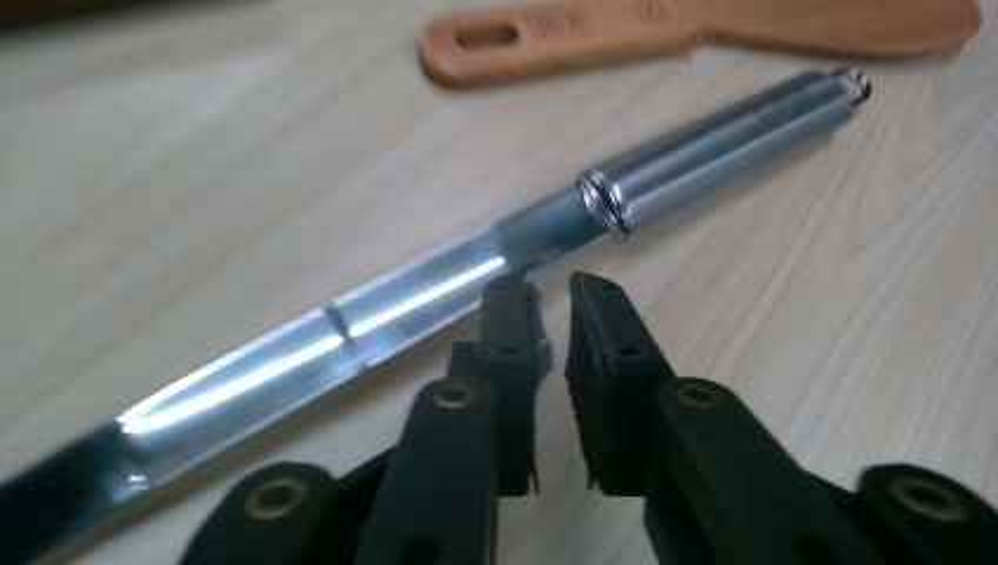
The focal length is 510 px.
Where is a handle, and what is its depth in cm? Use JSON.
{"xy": [650, 180], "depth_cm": 13.7}
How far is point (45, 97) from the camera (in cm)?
13.2
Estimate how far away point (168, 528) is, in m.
0.095
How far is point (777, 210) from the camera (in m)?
0.157
